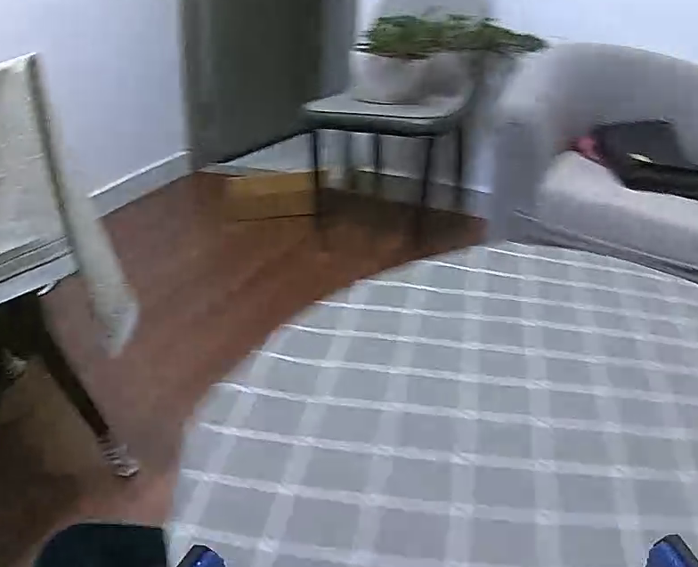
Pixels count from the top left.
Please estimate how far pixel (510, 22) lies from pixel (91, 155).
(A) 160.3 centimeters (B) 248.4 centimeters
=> A
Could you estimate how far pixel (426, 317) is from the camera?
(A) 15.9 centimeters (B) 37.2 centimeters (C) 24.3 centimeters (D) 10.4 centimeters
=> B
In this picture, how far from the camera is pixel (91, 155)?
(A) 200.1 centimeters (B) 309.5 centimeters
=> A
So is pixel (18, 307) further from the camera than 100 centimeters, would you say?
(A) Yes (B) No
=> B
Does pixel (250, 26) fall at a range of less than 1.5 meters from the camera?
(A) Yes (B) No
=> B
